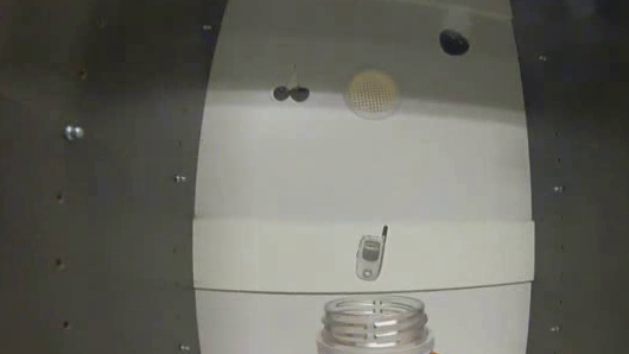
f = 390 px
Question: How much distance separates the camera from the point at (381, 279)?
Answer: Around 323 millimeters.

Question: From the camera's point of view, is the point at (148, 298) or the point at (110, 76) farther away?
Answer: The point at (148, 298).

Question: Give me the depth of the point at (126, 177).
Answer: Around 209 millimeters.

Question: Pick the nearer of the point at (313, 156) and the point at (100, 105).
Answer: The point at (100, 105).

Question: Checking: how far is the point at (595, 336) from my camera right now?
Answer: Around 219 millimeters.

